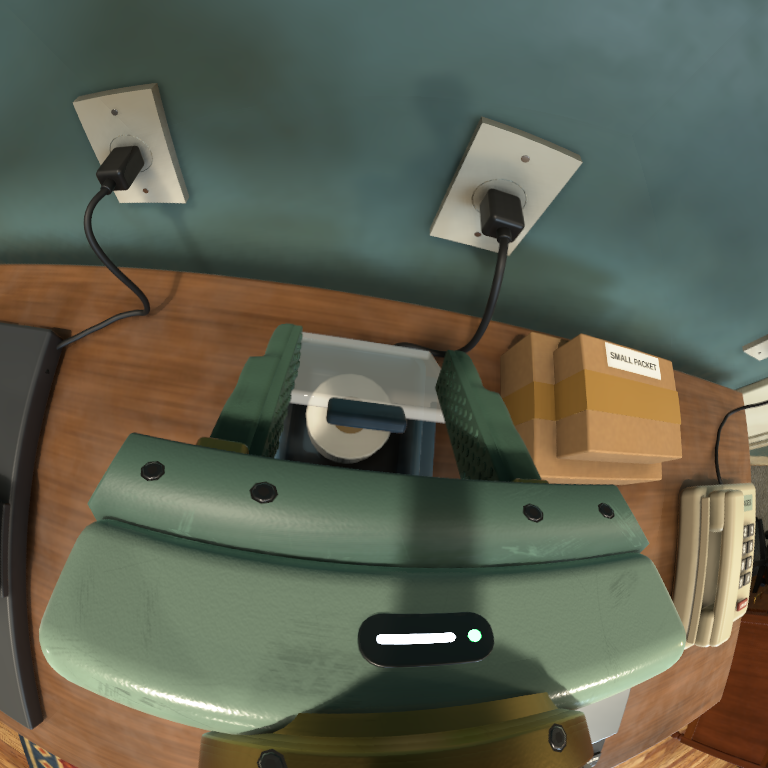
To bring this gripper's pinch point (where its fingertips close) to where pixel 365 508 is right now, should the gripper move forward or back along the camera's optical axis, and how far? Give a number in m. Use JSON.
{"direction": "back", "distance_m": 0.093}

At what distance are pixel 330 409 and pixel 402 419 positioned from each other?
0.027 meters

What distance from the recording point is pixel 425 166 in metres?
0.221

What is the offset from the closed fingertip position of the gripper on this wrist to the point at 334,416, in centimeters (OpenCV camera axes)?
(-1.3, 2.3, -2.2)

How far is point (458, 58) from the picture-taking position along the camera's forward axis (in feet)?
0.458

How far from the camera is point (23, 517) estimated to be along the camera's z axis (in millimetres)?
203

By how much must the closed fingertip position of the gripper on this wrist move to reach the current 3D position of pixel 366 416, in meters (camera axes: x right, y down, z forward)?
(-0.001, 0.023, -0.020)

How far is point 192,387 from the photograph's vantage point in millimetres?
282

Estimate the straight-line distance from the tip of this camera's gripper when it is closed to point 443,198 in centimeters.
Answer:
16.8

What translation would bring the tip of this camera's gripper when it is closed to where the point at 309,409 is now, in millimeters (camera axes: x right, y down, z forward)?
(-42, 27, 74)

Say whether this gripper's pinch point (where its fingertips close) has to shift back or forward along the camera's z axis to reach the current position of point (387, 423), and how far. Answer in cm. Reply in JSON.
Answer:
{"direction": "back", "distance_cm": 1.9}

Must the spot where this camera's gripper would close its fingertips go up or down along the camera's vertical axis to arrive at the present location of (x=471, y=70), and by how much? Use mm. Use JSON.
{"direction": "up", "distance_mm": 161}

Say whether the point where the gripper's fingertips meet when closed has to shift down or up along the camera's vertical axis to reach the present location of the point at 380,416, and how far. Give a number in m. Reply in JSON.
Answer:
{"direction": "down", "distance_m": 0.023}

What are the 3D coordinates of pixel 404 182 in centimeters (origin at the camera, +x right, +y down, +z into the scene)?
(1.5, -14.6, 23.8)

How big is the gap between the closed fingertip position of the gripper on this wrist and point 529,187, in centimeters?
17.5

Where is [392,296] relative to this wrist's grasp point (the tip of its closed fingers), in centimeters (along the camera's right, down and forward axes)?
(1.4, -8.5, 24.2)

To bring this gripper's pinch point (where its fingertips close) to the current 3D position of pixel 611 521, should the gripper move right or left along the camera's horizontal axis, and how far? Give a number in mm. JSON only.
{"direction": "right", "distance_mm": 54}

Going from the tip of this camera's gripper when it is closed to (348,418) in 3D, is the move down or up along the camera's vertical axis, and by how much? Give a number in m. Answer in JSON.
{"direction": "down", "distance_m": 0.023}
